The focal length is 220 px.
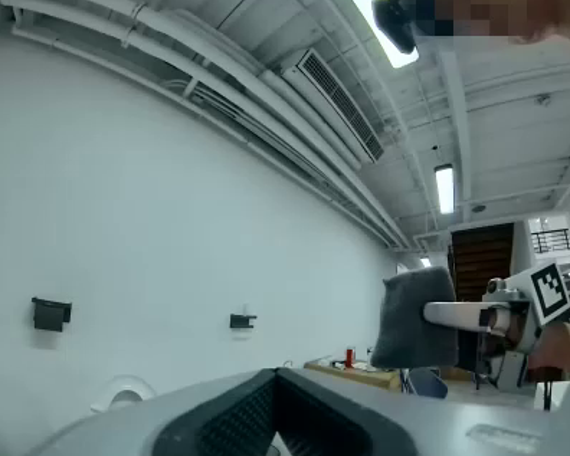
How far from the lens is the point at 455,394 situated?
2.118 meters

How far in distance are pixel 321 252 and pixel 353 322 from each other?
1.162 m

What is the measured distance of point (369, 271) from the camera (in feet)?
11.276

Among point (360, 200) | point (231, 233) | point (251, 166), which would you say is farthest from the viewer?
point (360, 200)

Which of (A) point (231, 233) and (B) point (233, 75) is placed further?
(A) point (231, 233)

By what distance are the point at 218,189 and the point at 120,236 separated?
782 millimetres

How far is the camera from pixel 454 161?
7.533 ft

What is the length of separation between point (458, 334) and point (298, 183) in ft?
7.515

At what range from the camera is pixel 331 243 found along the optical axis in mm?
2672

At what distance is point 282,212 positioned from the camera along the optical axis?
211.0cm

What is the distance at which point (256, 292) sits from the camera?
165.2cm

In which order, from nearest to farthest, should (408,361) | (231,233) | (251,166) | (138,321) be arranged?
(408,361) < (138,321) < (231,233) < (251,166)

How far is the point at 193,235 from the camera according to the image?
137.2 centimetres

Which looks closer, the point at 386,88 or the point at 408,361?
the point at 408,361

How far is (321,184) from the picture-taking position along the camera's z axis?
8.678 ft

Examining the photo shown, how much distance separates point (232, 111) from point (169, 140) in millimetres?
569

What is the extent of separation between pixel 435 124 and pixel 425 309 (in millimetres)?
2431

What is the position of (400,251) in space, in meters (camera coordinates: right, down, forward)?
(2.502, 0.437, 4.416)

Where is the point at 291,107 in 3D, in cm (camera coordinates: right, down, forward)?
(5.7, -93.4, 161.4)

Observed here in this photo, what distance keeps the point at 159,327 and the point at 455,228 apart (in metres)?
4.410

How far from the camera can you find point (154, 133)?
130.6 cm

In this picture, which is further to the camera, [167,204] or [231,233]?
[231,233]

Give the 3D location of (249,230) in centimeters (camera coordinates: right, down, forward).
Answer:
(-28.5, 2.0, 175.0)
